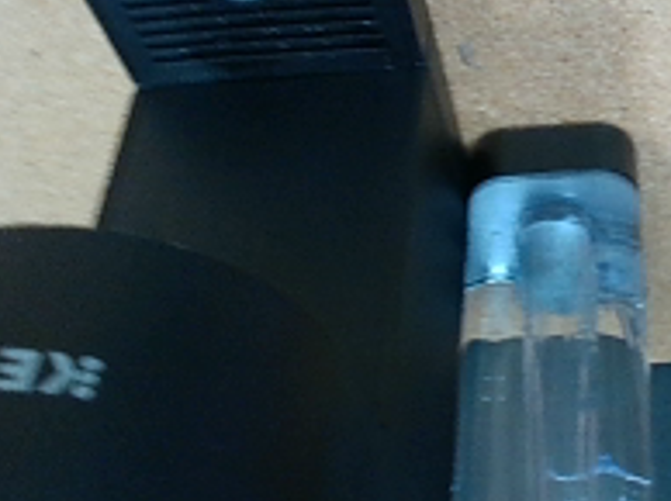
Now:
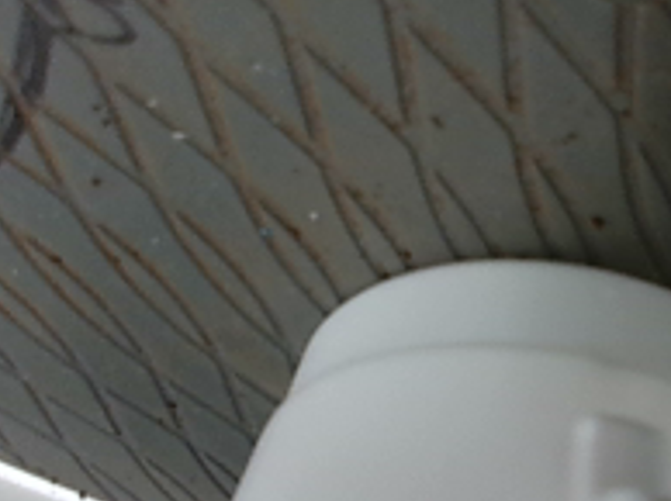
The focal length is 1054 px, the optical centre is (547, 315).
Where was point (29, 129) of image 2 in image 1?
out of view
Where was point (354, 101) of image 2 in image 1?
out of view
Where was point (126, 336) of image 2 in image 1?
out of view
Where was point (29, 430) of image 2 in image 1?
out of view
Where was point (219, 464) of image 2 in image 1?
out of view
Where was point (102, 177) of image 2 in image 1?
out of view
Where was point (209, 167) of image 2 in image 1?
out of view
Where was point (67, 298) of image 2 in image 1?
out of view
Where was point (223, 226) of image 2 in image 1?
out of view
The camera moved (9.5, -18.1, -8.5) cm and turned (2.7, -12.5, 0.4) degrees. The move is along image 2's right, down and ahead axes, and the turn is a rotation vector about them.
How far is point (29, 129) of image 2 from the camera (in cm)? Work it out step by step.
Match in image 1: out of view, so can't triangulate
Estimated depth ≈ 10.4 cm
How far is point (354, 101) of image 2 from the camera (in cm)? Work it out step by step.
Match in image 1: out of view, so can't triangulate
Estimated depth ≈ 9.5 cm
